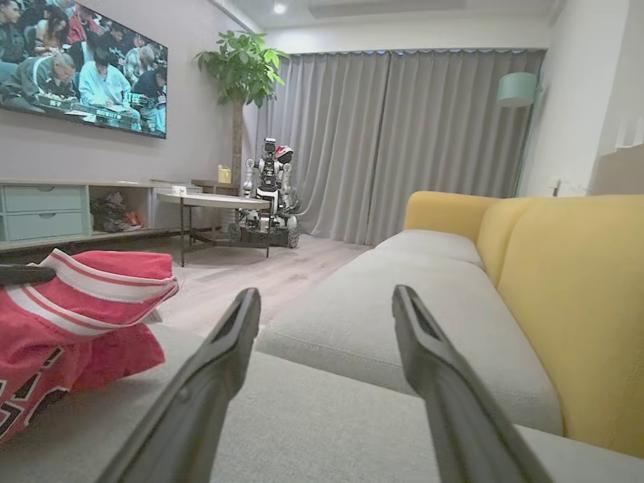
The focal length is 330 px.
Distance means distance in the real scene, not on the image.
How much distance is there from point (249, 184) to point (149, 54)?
3.959 feet

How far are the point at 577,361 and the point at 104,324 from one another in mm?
685

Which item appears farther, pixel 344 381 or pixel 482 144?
pixel 482 144

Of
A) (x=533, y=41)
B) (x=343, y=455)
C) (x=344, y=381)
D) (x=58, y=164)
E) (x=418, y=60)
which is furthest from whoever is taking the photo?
(x=418, y=60)

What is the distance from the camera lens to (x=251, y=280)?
203.2 centimetres

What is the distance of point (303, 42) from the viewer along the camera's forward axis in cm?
363.9

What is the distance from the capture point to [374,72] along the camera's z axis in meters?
3.44

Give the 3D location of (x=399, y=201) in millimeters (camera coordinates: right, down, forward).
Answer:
(817, -416, 3521)

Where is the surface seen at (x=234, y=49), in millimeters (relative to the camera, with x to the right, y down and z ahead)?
(-811, -1784, 3089)

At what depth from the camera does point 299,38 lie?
3.65 m

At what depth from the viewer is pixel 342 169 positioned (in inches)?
146.65

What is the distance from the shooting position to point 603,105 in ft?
4.64

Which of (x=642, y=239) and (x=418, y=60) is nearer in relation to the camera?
(x=642, y=239)

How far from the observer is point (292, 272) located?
7.631 feet

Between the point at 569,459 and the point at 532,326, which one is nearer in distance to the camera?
the point at 569,459

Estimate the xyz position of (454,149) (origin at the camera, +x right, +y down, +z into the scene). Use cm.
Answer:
(128.9, -89.3, 324.8)

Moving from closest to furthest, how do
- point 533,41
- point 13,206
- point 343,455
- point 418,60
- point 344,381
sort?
point 343,455, point 344,381, point 13,206, point 533,41, point 418,60

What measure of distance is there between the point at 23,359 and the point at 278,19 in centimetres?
411.9

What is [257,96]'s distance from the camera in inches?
127.17

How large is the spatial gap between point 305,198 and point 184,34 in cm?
196.4

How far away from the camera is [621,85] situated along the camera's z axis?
4.291 ft

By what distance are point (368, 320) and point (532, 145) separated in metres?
2.74

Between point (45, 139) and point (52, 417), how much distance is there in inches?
88.66
